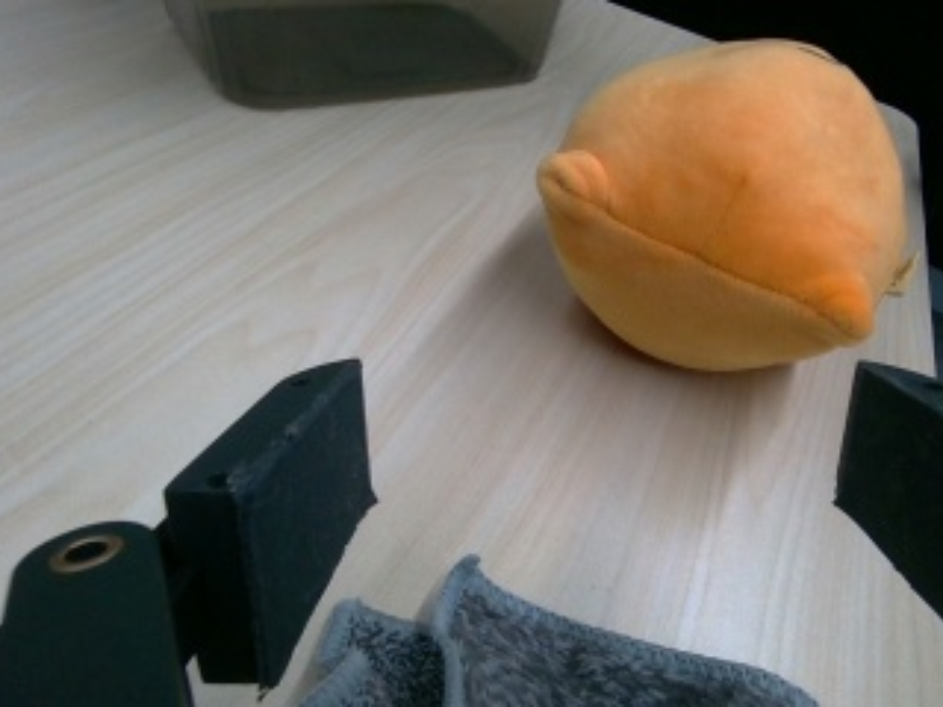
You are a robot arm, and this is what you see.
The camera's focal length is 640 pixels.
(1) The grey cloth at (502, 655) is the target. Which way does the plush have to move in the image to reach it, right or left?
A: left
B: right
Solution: A: left
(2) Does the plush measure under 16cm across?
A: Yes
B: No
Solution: A: Yes
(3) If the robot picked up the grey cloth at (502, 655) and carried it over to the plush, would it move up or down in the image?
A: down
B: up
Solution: B: up
